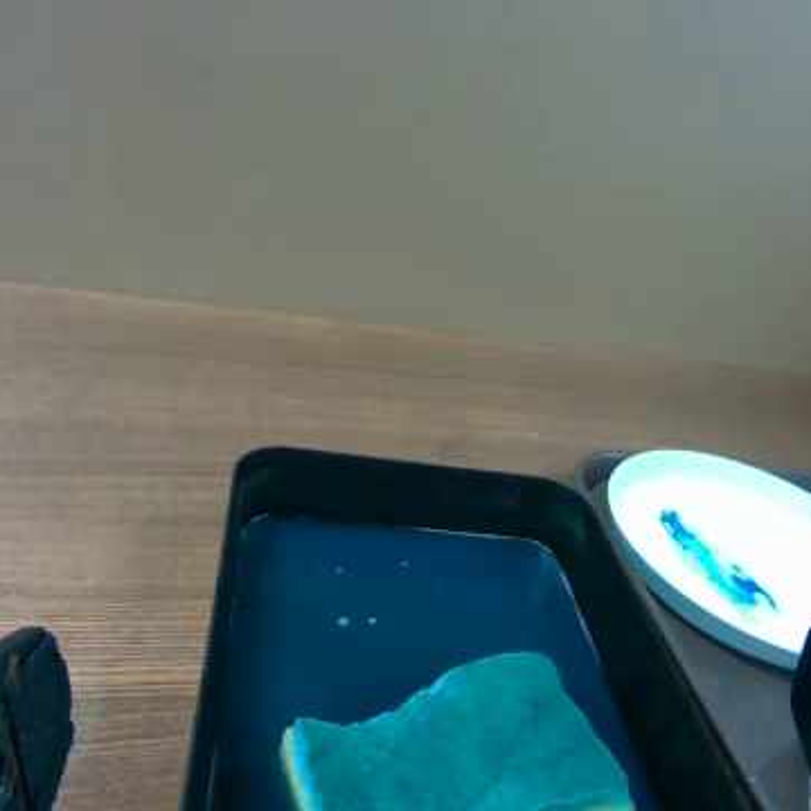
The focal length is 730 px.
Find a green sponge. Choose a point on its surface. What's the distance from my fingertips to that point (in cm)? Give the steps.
Where the fingertips would meet: at (424, 666), depth ≈ 9.5 cm
Green sponge: at (487, 746), depth ≈ 25.4 cm
Ahead = object depth − fingertip depth = 25.4 − 9.5 = 15.9 cm
Right of the fingertips ≈ 2.1 cm
Down from the fingertips ≈ 8.5 cm
Distance = √(ahead² + right² + down²) = √(15.9² + 2.1² + 8.5²) = 18.2 cm
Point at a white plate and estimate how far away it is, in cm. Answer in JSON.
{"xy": [758, 562], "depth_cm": 44.2}
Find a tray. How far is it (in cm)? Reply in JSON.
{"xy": [442, 550], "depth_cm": 38.7}
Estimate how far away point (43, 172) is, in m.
0.514
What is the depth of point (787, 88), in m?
0.610
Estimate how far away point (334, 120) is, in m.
0.541
